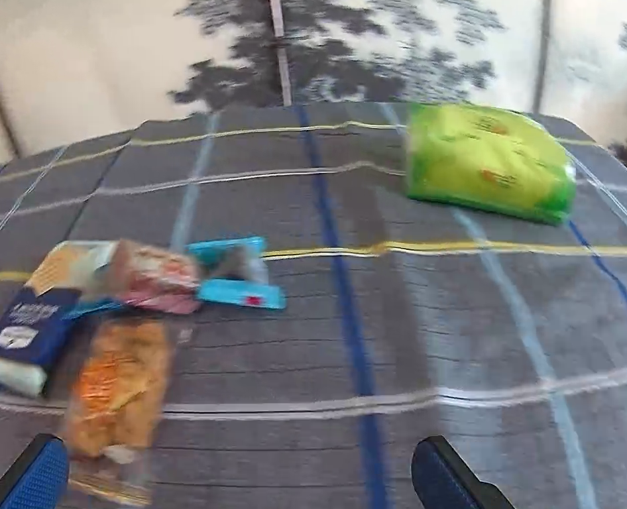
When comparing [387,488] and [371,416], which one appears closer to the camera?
[387,488]

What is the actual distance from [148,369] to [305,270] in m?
0.114

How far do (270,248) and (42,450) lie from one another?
0.660 feet

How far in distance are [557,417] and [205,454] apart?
0.566 feet

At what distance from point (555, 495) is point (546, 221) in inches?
8.40

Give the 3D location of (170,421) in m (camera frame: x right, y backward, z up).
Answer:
(-0.065, -0.169, -0.077)

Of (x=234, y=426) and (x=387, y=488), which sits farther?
(x=234, y=426)

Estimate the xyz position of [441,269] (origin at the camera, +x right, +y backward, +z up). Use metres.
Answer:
(0.080, -0.247, -0.007)

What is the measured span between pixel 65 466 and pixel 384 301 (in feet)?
0.588

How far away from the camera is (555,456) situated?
0.151 meters

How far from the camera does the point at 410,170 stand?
0.975ft

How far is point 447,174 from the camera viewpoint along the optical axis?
0.935 ft

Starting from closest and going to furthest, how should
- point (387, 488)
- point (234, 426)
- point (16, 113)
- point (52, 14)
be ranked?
1. point (387, 488)
2. point (234, 426)
3. point (52, 14)
4. point (16, 113)

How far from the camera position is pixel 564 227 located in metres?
0.290

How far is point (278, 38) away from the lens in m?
0.554

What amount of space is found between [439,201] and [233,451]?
0.231m

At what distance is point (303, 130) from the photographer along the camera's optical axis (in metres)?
0.425

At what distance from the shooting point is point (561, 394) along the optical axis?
177mm

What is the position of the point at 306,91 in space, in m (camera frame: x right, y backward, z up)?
(-0.003, -0.616, 0.261)

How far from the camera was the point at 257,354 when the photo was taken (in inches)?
7.88

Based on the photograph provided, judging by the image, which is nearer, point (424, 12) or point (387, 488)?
point (387, 488)

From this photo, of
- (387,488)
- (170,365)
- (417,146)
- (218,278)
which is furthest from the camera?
(417,146)

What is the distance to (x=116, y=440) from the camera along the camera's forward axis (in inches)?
5.87
